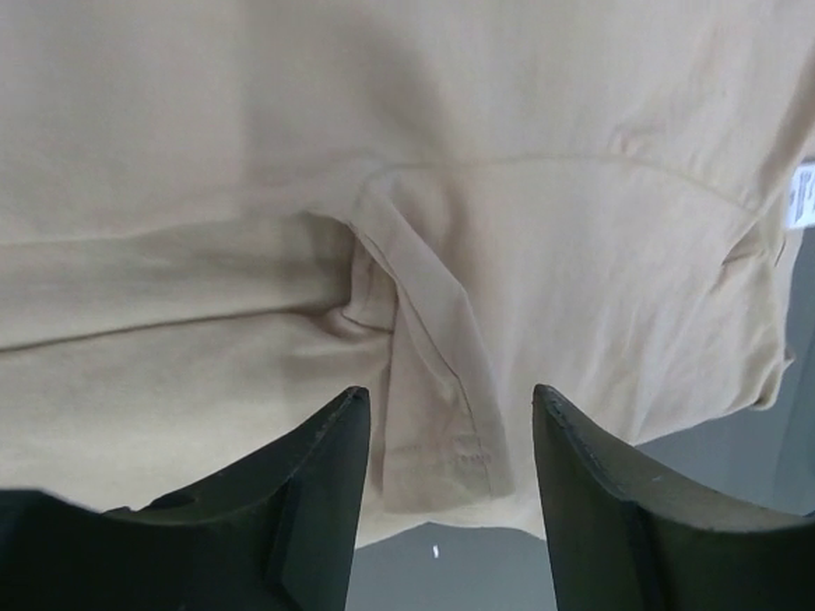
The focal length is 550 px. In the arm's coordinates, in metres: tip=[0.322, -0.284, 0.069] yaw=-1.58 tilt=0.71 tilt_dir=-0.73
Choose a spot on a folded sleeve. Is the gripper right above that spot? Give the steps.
Folded sleeve: at (439, 413)
Where the gripper would land: (407, 363)
Error right in the image ≈ 0.006 m
Error up in the image ≈ -0.013 m
Image right, in the arm's axes = (cos(yaw), sin(yaw)) = (cos(-1.58), sin(-1.58)) = (-0.009, -1.000)
Image up, in the arm's axes = (-sin(yaw), cos(yaw)) = (1.000, -0.009)
Move = error right × image right + error up × image up = 0.006 × (-0.009, -1.000) + (-0.013) × (1.000, -0.009) = (-0.013, -0.006) m
Target = tip + move = (0.322, -0.284) + (-0.013, -0.006) = (0.309, -0.290) m
Length of the move = √((-0.013)² + (-0.006)²) = 0.014 m
Lined up (within 0.02 m)? 0.014 < 0.02, so yes
